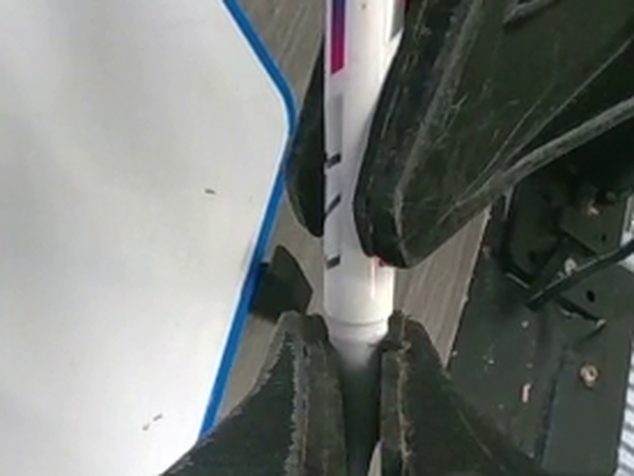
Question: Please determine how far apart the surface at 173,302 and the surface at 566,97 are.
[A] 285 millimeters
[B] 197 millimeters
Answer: [B] 197 millimeters

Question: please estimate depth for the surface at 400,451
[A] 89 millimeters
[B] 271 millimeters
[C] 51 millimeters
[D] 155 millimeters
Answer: [A] 89 millimeters

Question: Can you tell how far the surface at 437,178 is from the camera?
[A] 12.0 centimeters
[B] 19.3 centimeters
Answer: [A] 12.0 centimeters

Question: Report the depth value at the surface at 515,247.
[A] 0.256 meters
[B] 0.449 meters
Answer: [B] 0.449 meters

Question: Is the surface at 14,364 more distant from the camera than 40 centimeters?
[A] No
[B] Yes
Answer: [A] No

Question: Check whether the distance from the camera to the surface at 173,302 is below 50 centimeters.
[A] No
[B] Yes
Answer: [B] Yes

